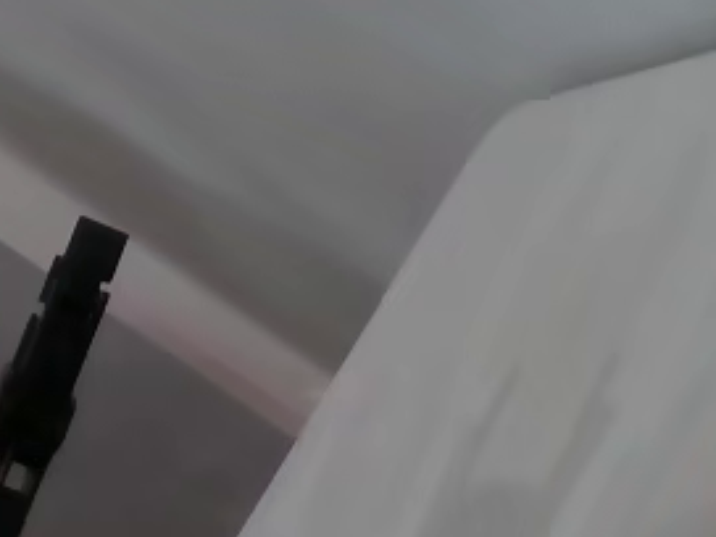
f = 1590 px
I need to know which of the surface at (461,525) and the surface at (75,172) is farther from the camera. Tell me briefly.

The surface at (75,172) is the more distant one.

Looking at this photo, is the surface at (688,256) or the surface at (204,80) farther from where the picture was taken? Tell me briefly.

The surface at (204,80) is further away.

What's the depth to the surface at (17,101) (cm)? Tell me briefly.

Estimated at 143.6 cm.

If you stretched a string from the surface at (17,101) straight to the surface at (75,172), how long would it be (cm)? Tell me briefly.

Roughly 14.6 cm in a straight line.

Check which of the surface at (132,406) and the surface at (580,235) is farther from the camera. Tell me briefly.

My answer is the surface at (132,406).

